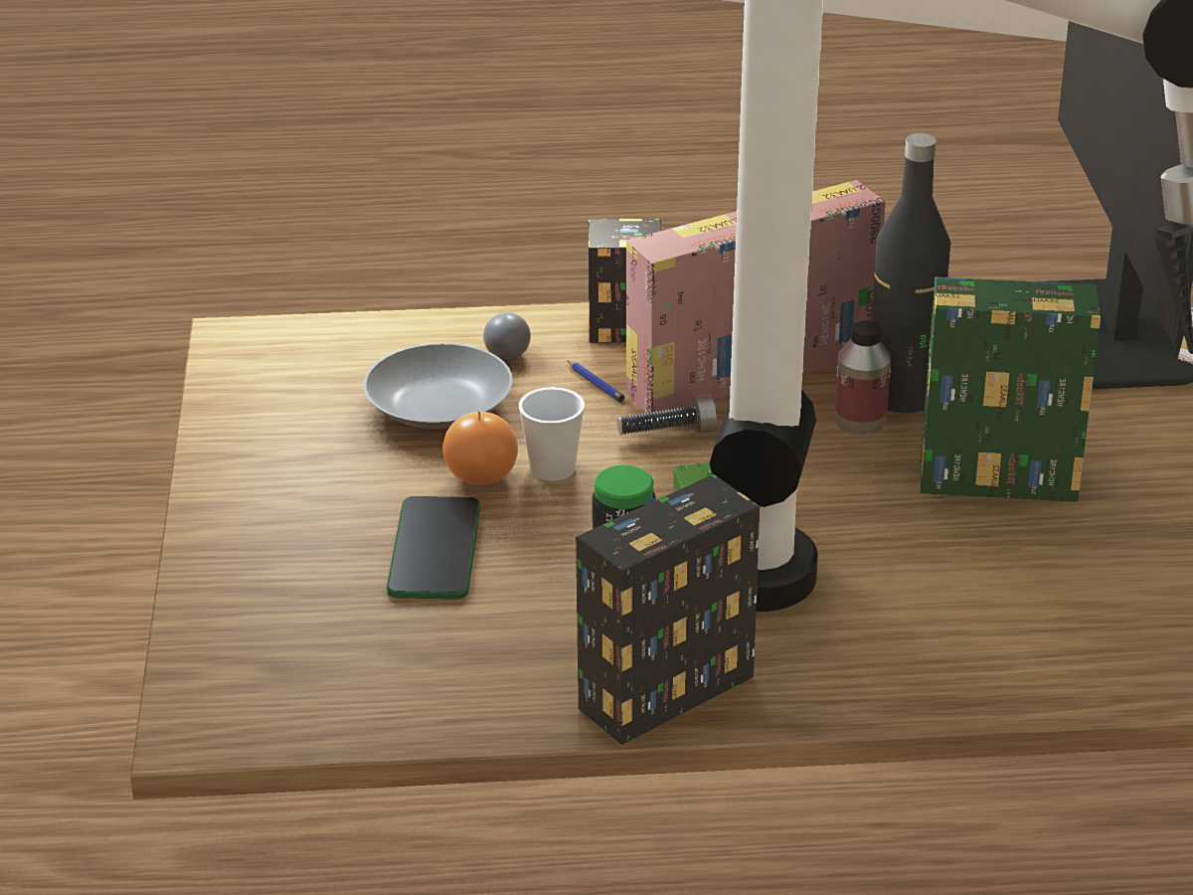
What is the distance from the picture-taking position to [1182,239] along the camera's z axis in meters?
2.061

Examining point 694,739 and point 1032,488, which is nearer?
point 694,739

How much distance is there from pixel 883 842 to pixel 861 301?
720 millimetres

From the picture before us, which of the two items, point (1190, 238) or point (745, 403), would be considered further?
point (1190, 238)

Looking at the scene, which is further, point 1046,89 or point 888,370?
point 1046,89

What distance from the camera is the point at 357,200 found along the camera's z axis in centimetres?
438.5

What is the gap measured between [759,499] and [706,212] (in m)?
2.127

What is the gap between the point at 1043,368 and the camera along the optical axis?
2392mm

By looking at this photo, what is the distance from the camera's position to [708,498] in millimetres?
2149

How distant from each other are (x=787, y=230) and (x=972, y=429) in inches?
16.22

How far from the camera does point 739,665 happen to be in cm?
222.4

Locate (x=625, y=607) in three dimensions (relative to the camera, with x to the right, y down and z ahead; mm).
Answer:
(25, 135, 2087)

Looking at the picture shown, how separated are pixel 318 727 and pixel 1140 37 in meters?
0.919

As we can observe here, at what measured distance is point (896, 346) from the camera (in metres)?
2.570

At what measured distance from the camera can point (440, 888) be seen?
9.634 ft

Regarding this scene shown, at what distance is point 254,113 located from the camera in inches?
184.18

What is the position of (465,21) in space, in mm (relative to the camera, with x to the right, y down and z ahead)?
(-266, -866, 5027)

